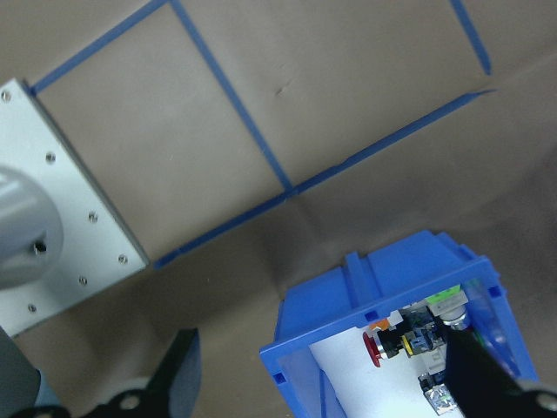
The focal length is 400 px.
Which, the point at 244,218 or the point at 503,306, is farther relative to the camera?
the point at 244,218

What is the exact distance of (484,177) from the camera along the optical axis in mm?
401

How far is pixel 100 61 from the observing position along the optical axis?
40.1 centimetres

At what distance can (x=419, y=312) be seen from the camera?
1.338 feet

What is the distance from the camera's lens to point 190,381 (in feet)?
0.43

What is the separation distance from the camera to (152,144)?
1.367ft

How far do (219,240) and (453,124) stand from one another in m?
0.27

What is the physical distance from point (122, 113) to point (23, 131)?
0.351 ft

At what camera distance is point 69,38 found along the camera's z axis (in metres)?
0.40

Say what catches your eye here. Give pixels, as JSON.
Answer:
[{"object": "button box", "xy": [347, 304]}]

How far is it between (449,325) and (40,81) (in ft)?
1.56

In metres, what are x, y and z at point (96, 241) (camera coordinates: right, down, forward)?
(-0.203, 0.035, 0.441)

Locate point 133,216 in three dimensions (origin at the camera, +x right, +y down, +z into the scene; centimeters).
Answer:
(-16.1, 0.8, 43.6)

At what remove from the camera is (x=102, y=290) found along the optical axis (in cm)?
45.8

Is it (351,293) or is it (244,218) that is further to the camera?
(244,218)

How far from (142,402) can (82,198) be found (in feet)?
1.24

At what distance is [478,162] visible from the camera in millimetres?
398
